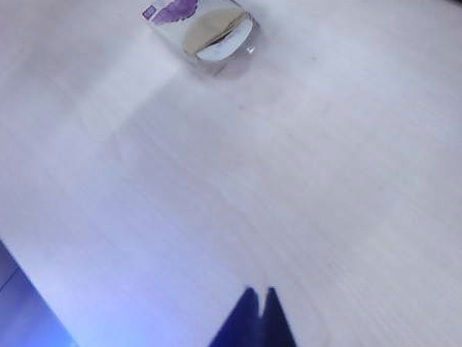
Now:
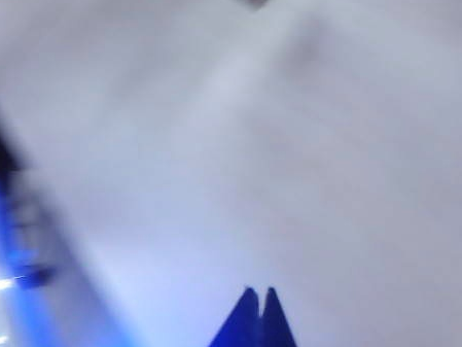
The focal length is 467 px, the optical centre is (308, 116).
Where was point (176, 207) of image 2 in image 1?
[99, 203]
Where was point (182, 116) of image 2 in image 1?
[104, 113]
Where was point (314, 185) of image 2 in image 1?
[240, 176]
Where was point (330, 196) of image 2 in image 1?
[256, 185]
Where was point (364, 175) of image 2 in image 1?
[287, 165]
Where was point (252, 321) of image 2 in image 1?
on the gripper
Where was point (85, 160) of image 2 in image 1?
out of view
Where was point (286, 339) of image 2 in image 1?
on the gripper
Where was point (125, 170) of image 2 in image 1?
[41, 168]
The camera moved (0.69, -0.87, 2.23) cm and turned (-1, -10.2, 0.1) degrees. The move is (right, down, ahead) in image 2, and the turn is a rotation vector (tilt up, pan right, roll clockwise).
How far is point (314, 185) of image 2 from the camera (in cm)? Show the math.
Match in image 1: (240, 176)
Lens distortion: small
With the camera's turn undone = (240, 176) rotated by (1, 10.2, -0.1) degrees = (324, 167)
Shift in y = 167 − 185 = -18 px
Pixels from centre = 167 − 116 = 51 px
Depth = (focal length × move down − pixels from centre × move ahead) / shift = (467 × (-0.87) − 51 × 2.23) / (-18) = (-406.29 − 113.73) / (-18) = -520.02 / (-18) = 28.9 cm
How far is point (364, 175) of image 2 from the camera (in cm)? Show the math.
Match in image 1: (287, 165)
Lens distortion: small
With the camera's turn undone = (287, 165) rotated by (1, 10.2, -0.1) degrees = (371, 157)
Shift in y = 157 − 175 = -18 px
Pixels from centre = 157 − 116 = 41 px
Depth = (focal length × move down − pixels from centre × move ahead) / shift = (467 × (-0.87) − 41 × 2.23) / (-18) = (-406.29 − 91.43) / (-18) = -497.72 / (-18) = 27.7 cm
